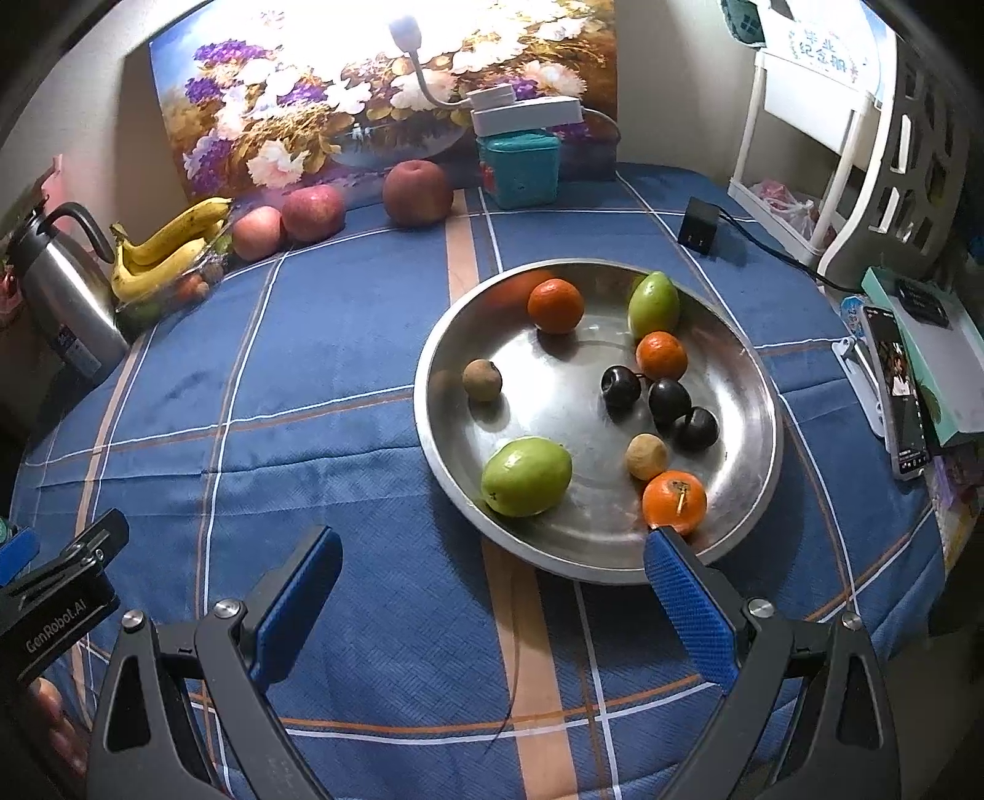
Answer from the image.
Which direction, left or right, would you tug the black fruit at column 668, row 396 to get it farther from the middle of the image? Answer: Right.
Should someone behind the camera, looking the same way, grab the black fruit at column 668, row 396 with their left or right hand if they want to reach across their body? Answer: Left.
